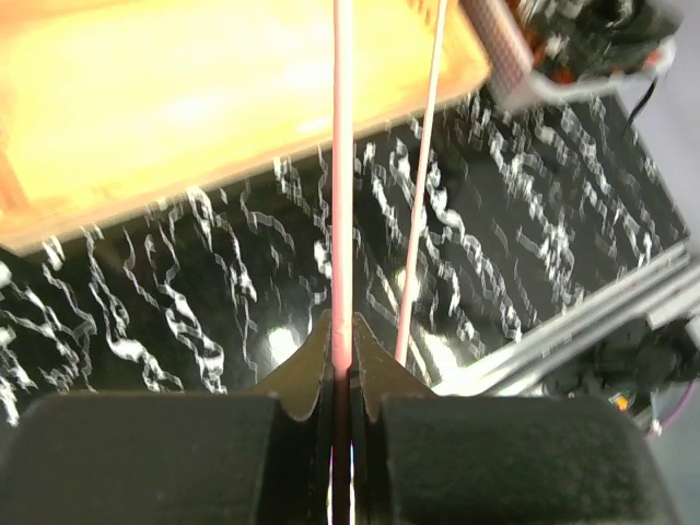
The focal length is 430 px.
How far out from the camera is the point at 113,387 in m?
0.391

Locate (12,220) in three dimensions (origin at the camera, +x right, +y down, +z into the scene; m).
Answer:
(-0.282, -0.038, 0.350)

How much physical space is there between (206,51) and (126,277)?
270mm

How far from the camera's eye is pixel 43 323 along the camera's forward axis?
385 millimetres

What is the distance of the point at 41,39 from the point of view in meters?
0.430

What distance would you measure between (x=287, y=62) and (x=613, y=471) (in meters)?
0.554

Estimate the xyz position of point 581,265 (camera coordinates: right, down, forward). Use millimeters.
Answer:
(318, -2, 587)

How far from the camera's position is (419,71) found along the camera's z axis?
1.857 ft

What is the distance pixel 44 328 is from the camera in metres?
0.384

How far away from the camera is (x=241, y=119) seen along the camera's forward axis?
478 mm

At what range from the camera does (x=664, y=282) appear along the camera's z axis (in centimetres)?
62.8

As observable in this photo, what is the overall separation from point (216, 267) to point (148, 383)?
0.128 metres

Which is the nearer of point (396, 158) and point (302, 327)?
point (302, 327)

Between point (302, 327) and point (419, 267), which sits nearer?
point (302, 327)

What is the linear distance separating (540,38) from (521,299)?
1.017 feet

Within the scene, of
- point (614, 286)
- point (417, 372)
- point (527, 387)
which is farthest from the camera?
point (614, 286)

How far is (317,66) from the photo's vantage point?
522 mm

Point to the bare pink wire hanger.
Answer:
[340, 164]
